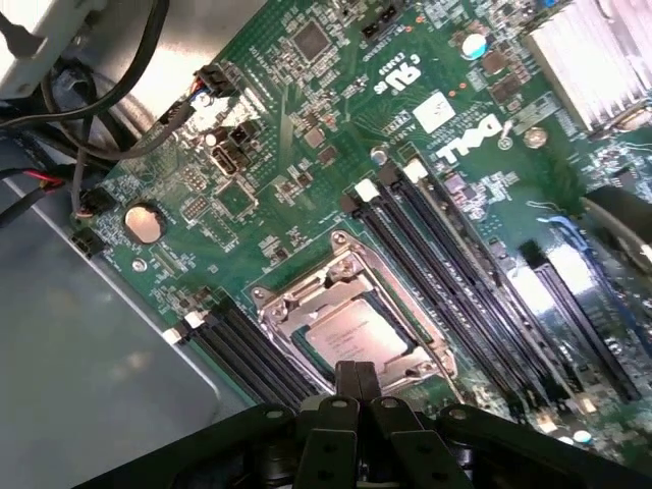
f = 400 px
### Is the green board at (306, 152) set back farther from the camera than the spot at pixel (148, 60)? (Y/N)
Y.

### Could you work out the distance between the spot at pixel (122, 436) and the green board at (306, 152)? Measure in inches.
6.2 inches.

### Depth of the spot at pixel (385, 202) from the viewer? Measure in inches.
6.9 inches.

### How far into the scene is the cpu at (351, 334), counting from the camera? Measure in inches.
8.2 inches.

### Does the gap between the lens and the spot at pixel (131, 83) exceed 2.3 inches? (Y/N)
Y.

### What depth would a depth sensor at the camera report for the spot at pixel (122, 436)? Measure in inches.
7.4 inches.

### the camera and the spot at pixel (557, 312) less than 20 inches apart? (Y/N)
Y.

